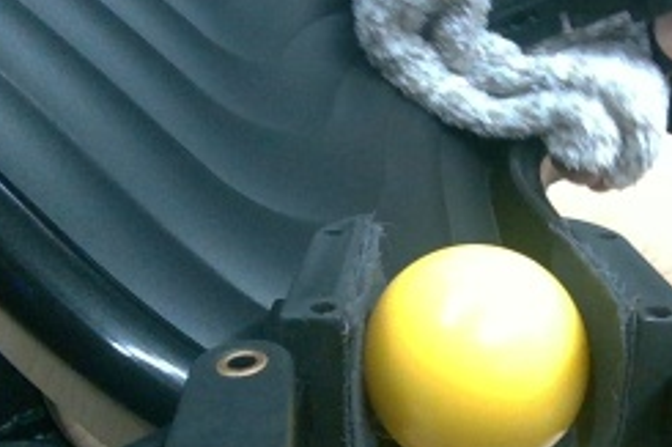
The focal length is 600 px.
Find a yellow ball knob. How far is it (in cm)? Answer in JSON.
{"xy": [475, 357], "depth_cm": 8.0}
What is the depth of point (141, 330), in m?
0.09
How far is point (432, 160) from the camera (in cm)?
18.3
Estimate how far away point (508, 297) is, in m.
0.09
